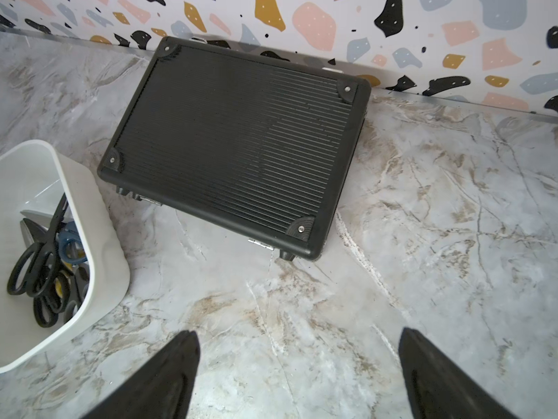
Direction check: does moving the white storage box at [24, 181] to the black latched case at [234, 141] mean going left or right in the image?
Right

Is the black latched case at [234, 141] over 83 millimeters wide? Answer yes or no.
Yes

